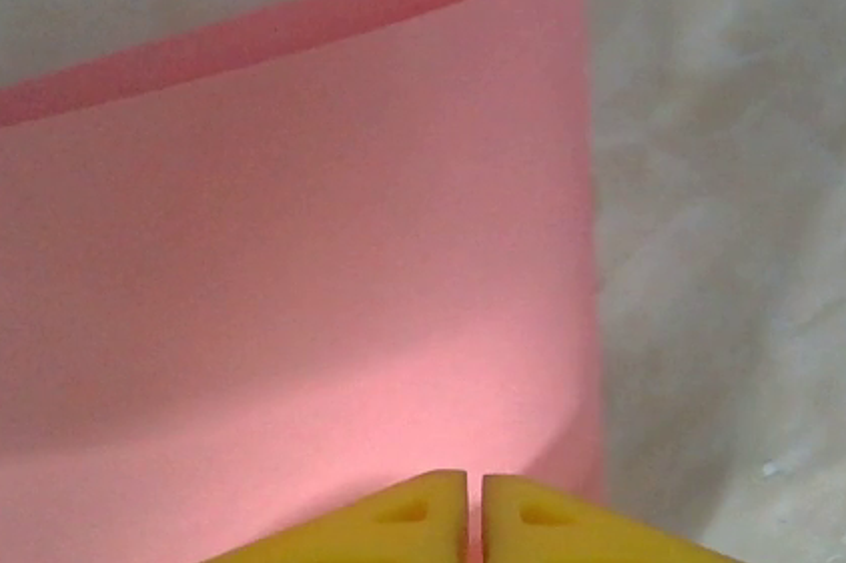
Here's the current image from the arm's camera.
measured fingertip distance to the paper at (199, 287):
4 cm
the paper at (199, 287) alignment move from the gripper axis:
left by 4 cm, then up by 2 cm
